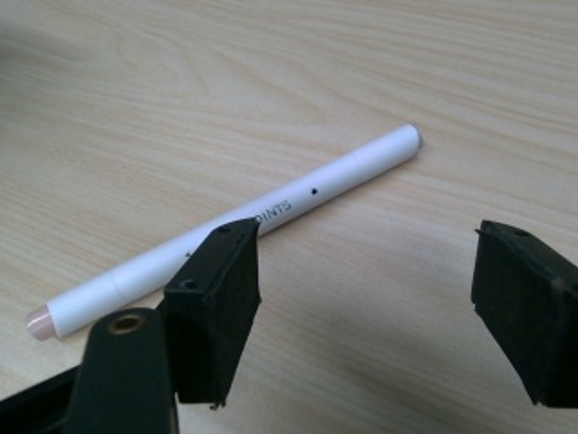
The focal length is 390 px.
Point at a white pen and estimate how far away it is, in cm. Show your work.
Position in the image: (130, 281)
Edges: (29, 331), (420, 135)
Apparent span = sqrt((420 - 29)**2 + (331 - 135)**2) = 437 px
Actual span ~ 14.8 cm
Depth = focal length * actual span / apparent span = 390 * 14.8 / 437 = 13.2 cm
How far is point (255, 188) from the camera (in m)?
0.154
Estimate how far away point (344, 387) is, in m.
0.119
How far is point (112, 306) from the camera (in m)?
0.127
